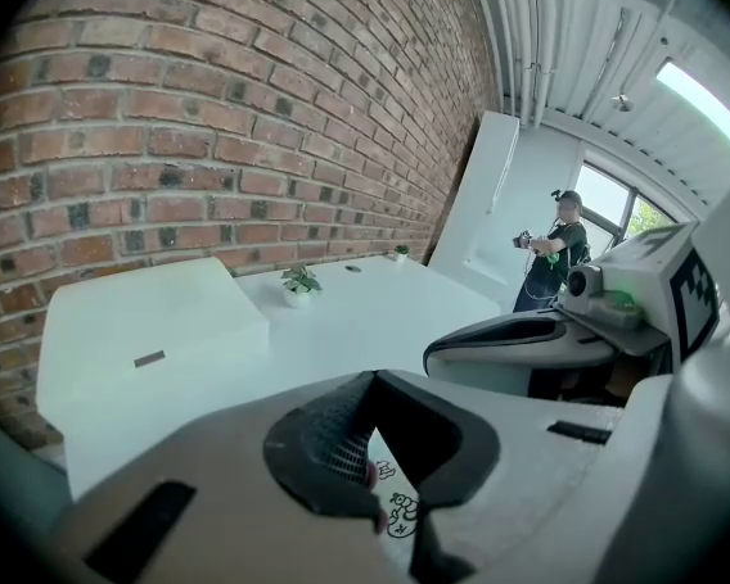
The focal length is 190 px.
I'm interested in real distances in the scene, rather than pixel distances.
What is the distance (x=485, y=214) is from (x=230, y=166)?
146.1cm

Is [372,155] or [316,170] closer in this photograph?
[316,170]

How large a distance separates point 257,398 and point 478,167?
1.628 m

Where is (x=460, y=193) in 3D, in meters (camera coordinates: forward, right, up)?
(1.210, 0.691, 0.708)

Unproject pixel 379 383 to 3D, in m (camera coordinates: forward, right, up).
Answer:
(0.109, 0.008, -0.054)

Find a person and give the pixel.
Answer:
(551, 257)

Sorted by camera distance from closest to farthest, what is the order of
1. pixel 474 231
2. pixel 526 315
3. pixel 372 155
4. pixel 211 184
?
pixel 526 315
pixel 211 184
pixel 372 155
pixel 474 231

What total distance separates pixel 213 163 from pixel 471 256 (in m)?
1.774

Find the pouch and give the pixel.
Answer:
(397, 511)

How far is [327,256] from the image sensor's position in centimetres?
66.0

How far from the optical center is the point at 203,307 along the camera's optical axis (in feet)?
0.792

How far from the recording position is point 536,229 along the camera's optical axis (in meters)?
1.810

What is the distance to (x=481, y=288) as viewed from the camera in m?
1.327

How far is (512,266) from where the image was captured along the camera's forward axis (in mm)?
2058

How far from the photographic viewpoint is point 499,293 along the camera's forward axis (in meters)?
1.265

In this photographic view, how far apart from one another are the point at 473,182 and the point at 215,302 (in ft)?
5.073

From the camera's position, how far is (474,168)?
43.47 inches

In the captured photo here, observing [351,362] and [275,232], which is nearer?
[351,362]

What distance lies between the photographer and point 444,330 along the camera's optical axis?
1.631ft
